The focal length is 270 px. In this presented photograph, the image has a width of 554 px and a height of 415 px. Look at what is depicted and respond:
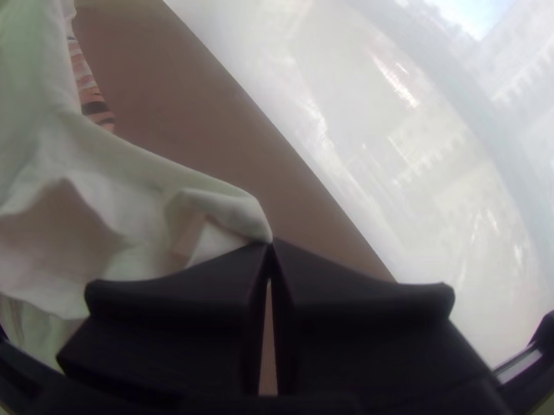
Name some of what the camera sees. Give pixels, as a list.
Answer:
- shirt (125, 177)

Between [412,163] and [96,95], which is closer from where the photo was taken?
[96,95]

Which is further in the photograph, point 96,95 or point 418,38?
point 418,38

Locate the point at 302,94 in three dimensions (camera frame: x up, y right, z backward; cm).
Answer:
(23.0, 5.2, -50.2)

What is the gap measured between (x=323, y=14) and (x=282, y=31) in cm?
11.0

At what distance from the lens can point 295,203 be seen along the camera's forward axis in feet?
0.952

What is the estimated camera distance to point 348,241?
30.0 centimetres

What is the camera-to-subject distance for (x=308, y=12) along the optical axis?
1.310 feet

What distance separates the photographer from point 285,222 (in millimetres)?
275

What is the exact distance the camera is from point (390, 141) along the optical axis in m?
0.421

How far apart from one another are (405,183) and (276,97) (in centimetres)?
32.9

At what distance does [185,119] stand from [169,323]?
10.90 inches

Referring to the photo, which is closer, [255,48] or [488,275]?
[488,275]

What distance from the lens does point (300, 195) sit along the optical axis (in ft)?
0.978

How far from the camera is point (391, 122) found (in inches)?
15.92

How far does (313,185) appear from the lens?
0.314 metres

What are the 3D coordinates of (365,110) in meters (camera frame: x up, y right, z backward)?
(0.169, 0.158, -0.428)

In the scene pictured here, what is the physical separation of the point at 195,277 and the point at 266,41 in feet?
1.906
